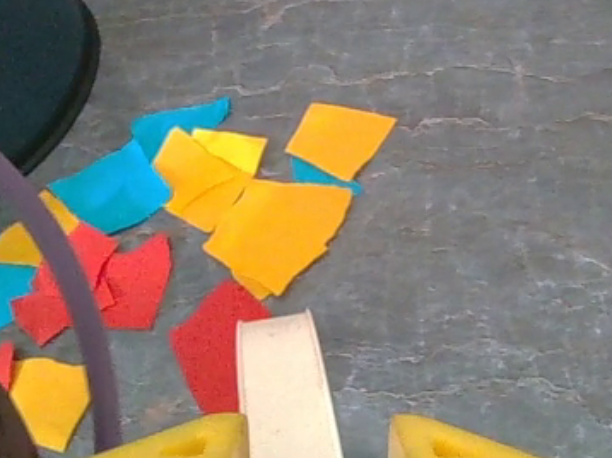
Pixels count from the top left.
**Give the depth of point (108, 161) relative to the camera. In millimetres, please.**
That's 407 millimetres.

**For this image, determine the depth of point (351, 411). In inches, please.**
I'd estimate 12.1 inches.

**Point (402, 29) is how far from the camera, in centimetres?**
Around 41.1 centimetres.

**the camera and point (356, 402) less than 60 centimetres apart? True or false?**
True

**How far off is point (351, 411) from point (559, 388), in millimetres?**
Straight line: 92 millimetres.

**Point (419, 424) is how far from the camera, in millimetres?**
Around 88 millimetres.

